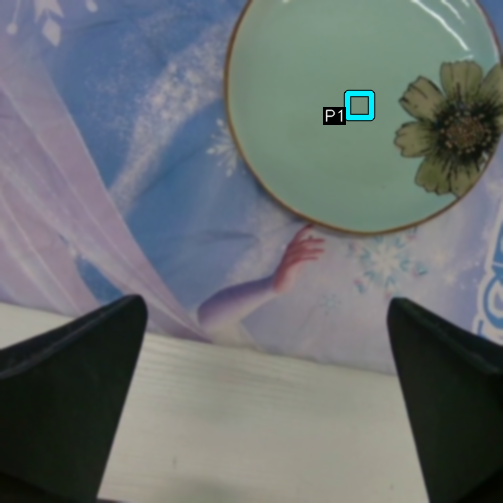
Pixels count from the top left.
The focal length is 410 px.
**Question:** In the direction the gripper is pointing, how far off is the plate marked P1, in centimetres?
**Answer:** 18.8

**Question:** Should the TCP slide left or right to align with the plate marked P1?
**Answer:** right

